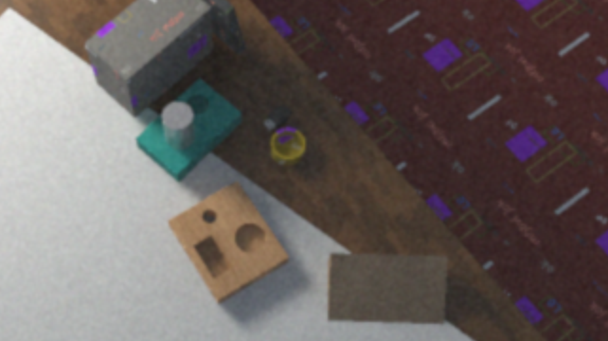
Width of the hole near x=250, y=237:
2.8 cm
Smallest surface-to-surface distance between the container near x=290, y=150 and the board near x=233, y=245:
4.5 cm
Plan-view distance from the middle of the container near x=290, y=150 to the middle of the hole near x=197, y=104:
9.4 cm
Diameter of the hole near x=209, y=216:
1.4 cm
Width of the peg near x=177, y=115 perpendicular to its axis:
2.7 cm
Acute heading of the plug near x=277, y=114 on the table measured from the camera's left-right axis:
44°
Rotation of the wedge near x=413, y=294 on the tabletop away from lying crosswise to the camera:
0°
